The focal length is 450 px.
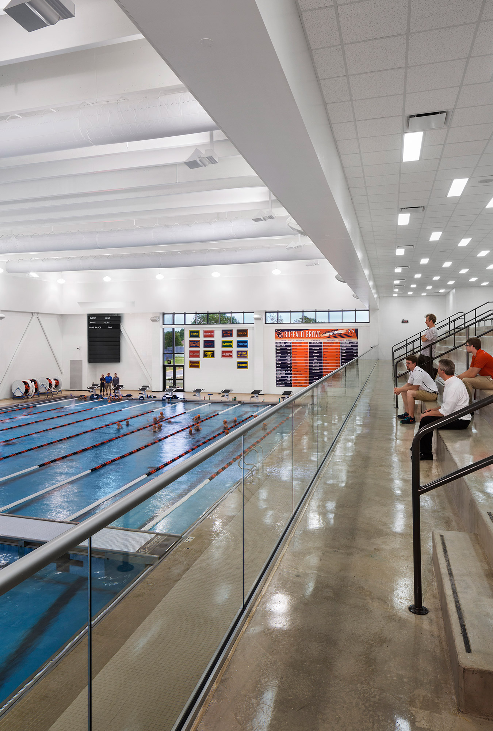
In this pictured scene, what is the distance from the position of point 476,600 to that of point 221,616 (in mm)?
1347

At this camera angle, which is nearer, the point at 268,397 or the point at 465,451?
the point at 465,451

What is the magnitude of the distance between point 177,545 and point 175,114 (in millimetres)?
6233

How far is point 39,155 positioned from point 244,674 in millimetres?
10278

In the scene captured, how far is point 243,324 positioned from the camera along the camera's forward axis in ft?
80.1

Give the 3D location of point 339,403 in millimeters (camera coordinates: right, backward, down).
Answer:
(1529, -7340, 628)

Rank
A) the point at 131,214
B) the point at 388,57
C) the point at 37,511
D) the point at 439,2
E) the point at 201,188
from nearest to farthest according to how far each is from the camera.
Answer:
the point at 439,2 < the point at 388,57 < the point at 37,511 < the point at 201,188 < the point at 131,214

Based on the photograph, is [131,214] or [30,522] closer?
[30,522]

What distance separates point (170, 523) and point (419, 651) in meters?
1.46

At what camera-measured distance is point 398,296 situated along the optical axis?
25.1 m

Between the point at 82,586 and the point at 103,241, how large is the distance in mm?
14383

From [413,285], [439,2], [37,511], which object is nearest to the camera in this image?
[439,2]

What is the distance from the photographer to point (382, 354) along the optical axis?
25.8 meters

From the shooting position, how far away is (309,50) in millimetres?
3918

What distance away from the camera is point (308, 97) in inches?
162

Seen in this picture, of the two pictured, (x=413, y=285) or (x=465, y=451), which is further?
(x=413, y=285)

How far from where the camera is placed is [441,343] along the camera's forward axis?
17.6 meters

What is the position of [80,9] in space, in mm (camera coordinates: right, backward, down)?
(-1889, -5078, -4050)

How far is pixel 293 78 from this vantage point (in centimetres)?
352

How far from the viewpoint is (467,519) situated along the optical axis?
137 inches

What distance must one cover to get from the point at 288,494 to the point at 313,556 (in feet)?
1.91

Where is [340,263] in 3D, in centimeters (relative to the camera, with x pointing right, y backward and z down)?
(236, -1120, -255)

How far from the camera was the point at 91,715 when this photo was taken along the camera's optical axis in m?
1.32
